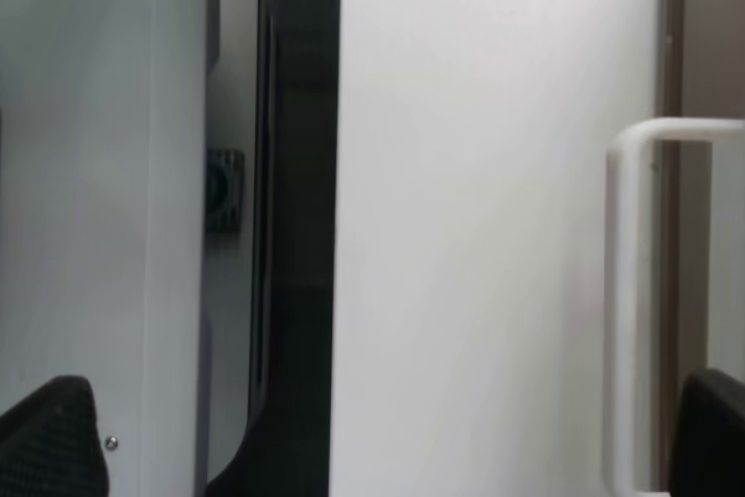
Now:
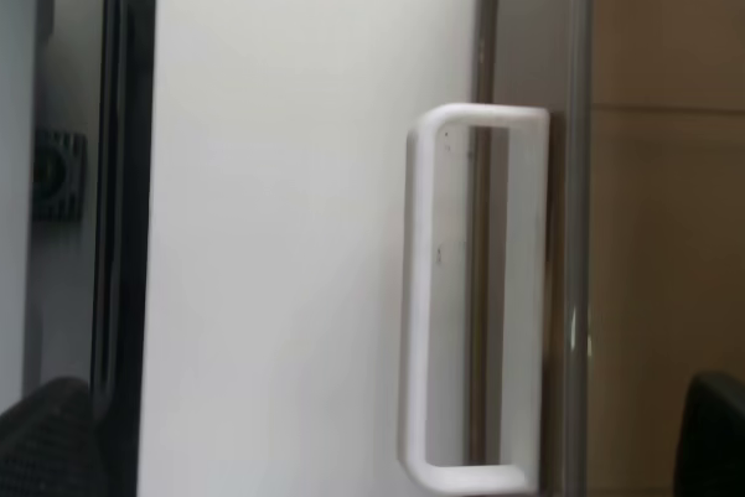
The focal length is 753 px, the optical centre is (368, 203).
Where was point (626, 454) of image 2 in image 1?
out of view
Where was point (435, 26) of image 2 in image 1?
[615, 36]
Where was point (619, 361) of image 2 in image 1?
out of view
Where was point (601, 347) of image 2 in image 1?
out of view
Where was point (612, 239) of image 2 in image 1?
out of view
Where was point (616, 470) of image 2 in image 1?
out of view
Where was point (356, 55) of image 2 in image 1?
[533, 70]
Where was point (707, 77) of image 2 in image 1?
out of view
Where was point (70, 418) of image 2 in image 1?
on the gripper
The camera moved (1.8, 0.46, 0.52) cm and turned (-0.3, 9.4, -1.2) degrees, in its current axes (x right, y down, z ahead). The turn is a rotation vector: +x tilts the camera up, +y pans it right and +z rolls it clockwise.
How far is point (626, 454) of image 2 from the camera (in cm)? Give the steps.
Match in image 1: out of view, so can't triangulate
Estimated depth ≈ 27.0 cm
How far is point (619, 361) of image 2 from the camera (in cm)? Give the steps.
Match in image 1: out of view, so can't triangulate
Estimated depth ≈ 27.0 cm
